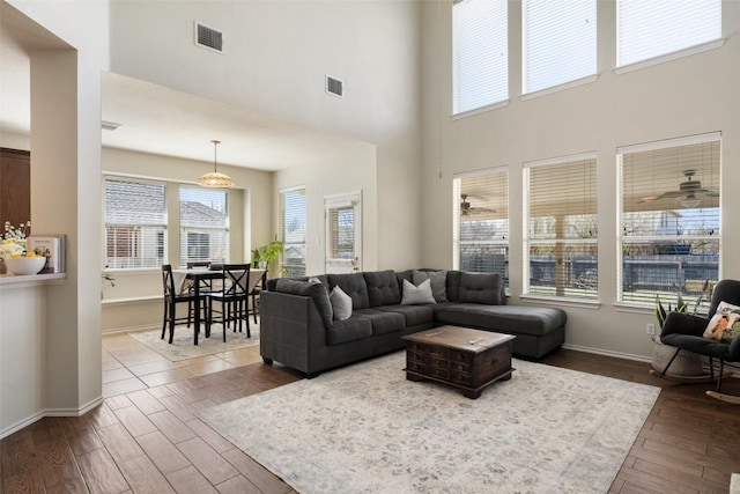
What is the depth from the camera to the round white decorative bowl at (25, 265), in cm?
283.0
